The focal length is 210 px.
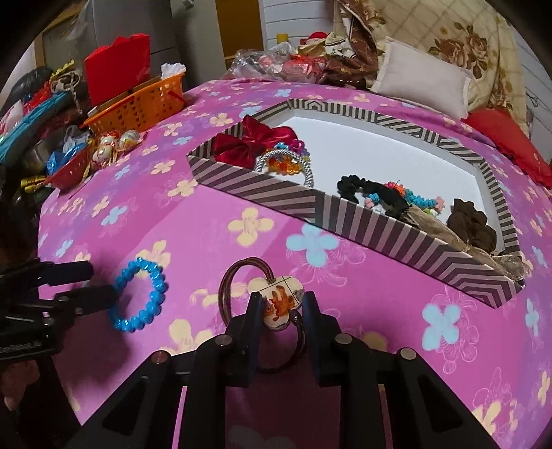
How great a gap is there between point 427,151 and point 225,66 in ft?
4.897

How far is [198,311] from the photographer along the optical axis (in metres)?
0.131

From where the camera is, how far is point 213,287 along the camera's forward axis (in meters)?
0.142

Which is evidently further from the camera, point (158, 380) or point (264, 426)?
point (264, 426)

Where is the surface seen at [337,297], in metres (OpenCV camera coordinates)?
(0.038, 0.033, 0.130)

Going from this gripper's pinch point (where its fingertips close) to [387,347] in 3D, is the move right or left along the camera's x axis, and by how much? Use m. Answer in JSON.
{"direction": "right", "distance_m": 0.065}

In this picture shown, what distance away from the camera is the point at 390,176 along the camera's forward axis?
201mm

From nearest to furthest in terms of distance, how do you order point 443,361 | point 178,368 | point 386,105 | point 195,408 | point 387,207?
1. point 195,408
2. point 178,368
3. point 443,361
4. point 387,207
5. point 386,105

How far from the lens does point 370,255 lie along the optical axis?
0.479 feet

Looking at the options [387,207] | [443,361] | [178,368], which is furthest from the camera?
[387,207]

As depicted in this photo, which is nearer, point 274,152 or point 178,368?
point 178,368

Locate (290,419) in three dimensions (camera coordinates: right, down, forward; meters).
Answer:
(0.007, 0.094, 0.087)

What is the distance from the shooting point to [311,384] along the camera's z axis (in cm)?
9.9

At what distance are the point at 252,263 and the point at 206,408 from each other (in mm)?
110

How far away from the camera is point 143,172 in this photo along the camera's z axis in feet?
0.872

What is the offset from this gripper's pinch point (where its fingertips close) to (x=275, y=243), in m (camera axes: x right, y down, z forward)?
(-0.003, -0.038, 0.031)

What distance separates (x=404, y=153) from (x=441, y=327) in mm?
225

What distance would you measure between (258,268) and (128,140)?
1.375ft

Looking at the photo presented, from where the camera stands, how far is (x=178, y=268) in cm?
15.4

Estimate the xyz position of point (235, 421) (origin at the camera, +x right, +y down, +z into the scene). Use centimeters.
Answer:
(-2.4, 9.8, 8.7)

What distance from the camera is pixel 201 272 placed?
0.150m

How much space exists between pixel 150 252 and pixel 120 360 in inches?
3.85

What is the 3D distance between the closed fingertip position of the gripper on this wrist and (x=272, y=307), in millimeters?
8

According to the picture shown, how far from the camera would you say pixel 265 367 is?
0.351ft

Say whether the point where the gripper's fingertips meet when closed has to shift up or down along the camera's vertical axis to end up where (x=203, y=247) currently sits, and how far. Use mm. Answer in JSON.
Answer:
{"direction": "up", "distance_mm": 35}

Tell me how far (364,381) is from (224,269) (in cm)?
12.0

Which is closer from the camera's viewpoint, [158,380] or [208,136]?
[158,380]
